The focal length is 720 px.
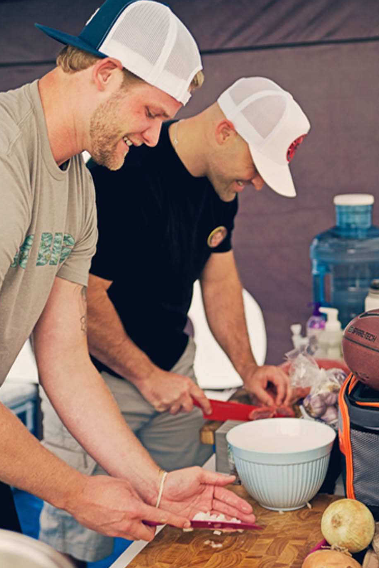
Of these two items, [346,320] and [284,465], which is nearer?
[284,465]

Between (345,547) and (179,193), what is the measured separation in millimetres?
1166

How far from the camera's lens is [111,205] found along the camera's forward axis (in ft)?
6.33

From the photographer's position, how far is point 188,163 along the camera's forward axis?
2066mm

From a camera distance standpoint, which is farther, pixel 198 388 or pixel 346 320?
pixel 346 320

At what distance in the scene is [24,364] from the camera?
369cm

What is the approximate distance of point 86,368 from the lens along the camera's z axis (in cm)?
154

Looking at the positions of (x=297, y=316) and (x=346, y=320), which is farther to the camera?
(x=297, y=316)

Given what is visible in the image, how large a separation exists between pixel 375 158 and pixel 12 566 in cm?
280

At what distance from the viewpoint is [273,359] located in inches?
134

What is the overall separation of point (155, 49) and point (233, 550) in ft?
2.93

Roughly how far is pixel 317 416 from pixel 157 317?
0.67 meters

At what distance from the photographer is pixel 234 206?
7.49 feet

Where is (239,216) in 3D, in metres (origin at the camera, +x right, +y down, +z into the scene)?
(0.23, -0.32, 3.34)

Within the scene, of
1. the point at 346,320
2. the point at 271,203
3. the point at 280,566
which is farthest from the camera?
the point at 271,203

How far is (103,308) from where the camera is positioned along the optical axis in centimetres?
192

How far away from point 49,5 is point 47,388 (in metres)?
2.26

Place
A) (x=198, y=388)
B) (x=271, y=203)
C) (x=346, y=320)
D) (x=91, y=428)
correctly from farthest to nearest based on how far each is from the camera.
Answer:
(x=271, y=203), (x=346, y=320), (x=198, y=388), (x=91, y=428)

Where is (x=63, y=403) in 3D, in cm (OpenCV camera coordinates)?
(-27, 25, 152)

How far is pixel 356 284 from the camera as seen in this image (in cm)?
329

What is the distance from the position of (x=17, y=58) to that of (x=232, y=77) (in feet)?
3.30

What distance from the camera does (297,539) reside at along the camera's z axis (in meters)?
1.26

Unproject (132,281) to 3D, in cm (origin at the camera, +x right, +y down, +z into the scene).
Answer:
(-16, -1, 202)
